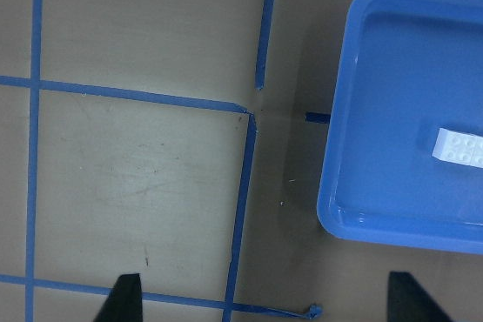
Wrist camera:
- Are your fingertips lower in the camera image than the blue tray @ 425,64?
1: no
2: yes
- 2: yes
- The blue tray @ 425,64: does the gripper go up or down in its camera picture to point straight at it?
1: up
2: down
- 1: up
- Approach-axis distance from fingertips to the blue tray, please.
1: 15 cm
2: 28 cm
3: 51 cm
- 2: 28 cm
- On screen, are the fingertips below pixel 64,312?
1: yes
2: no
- 2: no
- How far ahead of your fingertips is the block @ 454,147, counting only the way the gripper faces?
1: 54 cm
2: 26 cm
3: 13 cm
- 2: 26 cm
